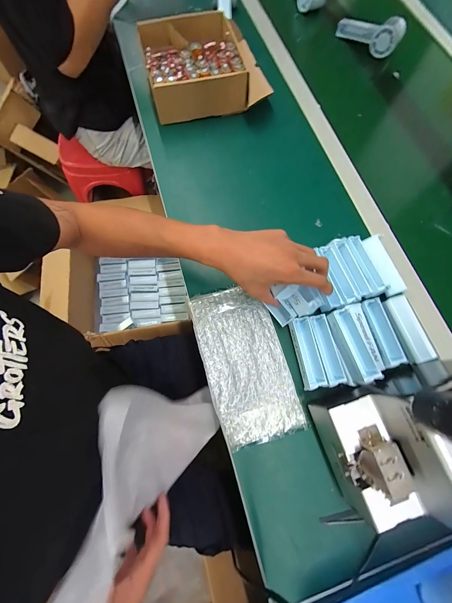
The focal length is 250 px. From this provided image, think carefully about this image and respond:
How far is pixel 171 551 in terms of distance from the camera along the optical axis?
848 mm

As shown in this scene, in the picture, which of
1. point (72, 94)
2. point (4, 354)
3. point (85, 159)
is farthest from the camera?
point (85, 159)

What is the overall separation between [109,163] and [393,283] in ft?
2.899

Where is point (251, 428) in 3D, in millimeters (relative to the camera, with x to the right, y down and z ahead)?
(36, 177, 346)

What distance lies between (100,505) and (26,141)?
1270 mm

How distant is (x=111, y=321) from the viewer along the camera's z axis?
0.881 meters

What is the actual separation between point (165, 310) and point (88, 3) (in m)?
0.747

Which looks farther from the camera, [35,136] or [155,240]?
[35,136]

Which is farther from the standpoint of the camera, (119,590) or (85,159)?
(85,159)

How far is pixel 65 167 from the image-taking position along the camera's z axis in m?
0.855

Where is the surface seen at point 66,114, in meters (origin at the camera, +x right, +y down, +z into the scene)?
(-0.430, -0.505, 0.668)

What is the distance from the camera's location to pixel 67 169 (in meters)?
0.859

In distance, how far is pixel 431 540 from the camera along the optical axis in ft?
0.979

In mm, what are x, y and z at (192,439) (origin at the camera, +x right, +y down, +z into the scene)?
(-57, 234, 419)

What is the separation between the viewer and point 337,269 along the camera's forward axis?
15.88 inches

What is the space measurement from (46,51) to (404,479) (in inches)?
43.19

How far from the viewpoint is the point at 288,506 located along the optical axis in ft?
1.070

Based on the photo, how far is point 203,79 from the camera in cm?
46.1

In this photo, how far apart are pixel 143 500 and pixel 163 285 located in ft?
2.182

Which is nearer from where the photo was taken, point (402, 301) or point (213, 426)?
point (402, 301)

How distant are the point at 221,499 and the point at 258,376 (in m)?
0.390

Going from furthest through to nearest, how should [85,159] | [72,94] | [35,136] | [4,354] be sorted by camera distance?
[35,136] → [85,159] → [72,94] → [4,354]

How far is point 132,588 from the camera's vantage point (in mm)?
307
